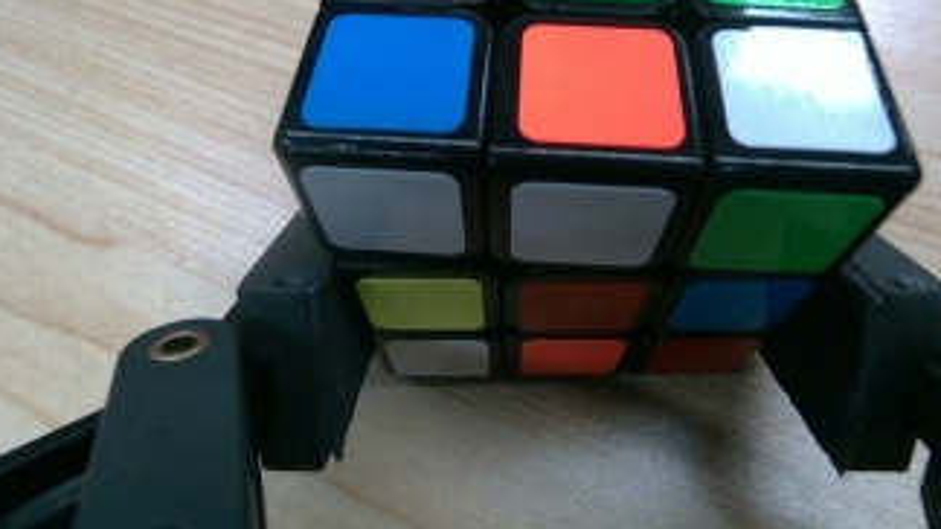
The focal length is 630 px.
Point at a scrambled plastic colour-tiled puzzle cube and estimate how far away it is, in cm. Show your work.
Pixel: (593, 149)
Opposite edges: (286, 106), (893, 106)
Span in pixels = 893 - 286 = 607 px
True span ≈ 5.3 cm
Distance from the camera = focal length * true span / span in pixels = 630 * 5.3 / 607 = 5.5 cm
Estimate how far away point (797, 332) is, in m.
0.077
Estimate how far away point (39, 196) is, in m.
0.121
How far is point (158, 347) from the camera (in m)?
0.063
